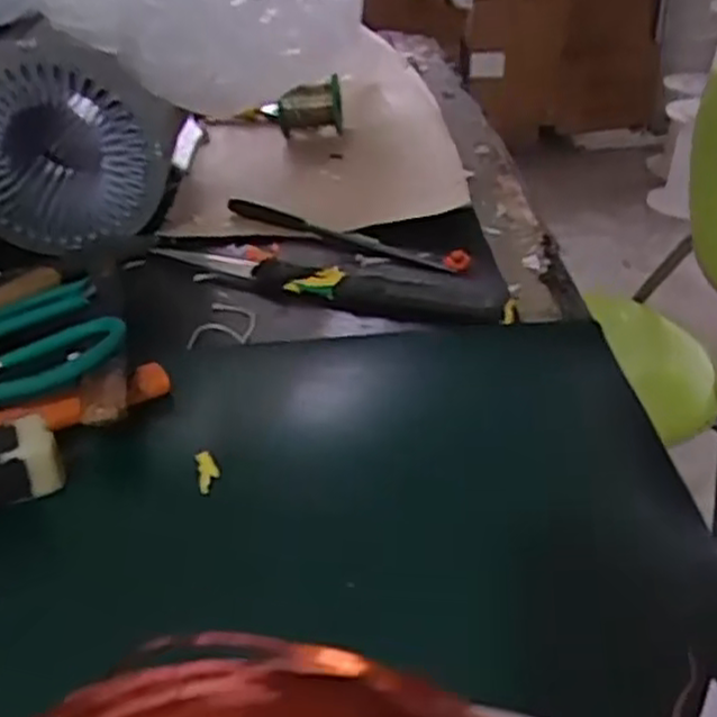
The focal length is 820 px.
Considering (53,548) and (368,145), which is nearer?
(53,548)

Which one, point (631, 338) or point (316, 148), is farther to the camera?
point (631, 338)

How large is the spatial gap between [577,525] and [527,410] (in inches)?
2.89

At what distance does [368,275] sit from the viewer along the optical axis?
22.12 inches

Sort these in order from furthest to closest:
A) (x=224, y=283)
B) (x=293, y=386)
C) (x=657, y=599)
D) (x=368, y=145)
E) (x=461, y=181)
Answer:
1. (x=368, y=145)
2. (x=461, y=181)
3. (x=224, y=283)
4. (x=293, y=386)
5. (x=657, y=599)

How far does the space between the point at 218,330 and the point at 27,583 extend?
0.190 meters

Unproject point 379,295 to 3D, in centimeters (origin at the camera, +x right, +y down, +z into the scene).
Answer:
(1.4, -4.2, 53.7)

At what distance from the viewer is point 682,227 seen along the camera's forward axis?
8.665 ft

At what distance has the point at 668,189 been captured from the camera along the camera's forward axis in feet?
8.850

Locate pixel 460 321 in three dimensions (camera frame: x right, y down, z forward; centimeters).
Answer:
(6.2, -2.2, 50.3)

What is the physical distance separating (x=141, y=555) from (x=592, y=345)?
0.268m

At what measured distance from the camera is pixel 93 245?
63.7 cm

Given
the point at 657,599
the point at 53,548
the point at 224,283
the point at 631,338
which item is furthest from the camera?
the point at 631,338

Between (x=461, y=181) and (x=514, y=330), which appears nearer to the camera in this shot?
(x=514, y=330)

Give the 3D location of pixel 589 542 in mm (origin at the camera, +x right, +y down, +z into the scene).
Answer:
(104, 82, 369)

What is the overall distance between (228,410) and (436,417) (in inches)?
4.60

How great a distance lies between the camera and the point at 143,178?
0.613 meters

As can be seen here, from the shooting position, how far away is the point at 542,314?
521mm

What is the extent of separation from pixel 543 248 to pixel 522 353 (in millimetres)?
162

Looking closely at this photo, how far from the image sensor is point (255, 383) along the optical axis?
473mm

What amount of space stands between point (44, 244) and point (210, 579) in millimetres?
348

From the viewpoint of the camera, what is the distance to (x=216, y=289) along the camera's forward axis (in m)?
0.567

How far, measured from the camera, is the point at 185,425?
0.454 meters
